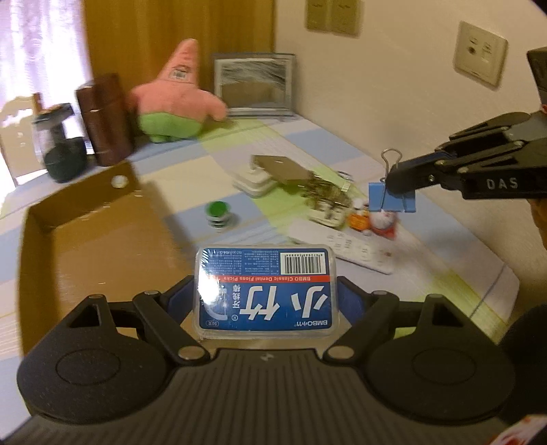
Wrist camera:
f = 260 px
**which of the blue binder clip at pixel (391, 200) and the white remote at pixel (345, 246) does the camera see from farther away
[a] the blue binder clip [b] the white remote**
b

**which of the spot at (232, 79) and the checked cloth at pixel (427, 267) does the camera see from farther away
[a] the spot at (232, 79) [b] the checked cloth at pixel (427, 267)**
a

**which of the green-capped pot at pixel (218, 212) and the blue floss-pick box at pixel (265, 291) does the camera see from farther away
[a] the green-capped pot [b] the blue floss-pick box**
a

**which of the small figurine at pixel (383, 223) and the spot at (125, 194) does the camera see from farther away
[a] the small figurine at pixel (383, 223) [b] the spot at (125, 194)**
b

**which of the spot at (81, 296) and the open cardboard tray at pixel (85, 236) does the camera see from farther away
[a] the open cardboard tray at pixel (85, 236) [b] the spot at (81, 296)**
a

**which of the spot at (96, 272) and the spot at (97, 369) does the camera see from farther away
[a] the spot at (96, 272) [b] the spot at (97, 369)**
a

